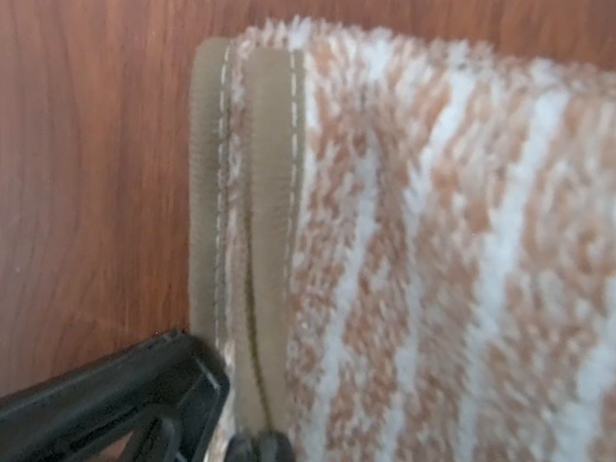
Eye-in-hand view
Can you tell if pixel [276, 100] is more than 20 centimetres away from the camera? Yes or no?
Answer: no
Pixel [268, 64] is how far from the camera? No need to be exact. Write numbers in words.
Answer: ten centimetres
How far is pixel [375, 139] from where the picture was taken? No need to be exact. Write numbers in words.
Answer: ten centimetres
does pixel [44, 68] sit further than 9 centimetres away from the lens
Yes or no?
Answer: yes
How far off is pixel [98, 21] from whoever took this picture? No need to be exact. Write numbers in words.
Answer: eleven centimetres
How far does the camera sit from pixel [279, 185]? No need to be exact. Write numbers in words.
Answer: eleven centimetres
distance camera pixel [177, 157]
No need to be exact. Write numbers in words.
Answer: twelve centimetres
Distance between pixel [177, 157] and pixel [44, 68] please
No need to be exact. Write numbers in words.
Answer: four centimetres
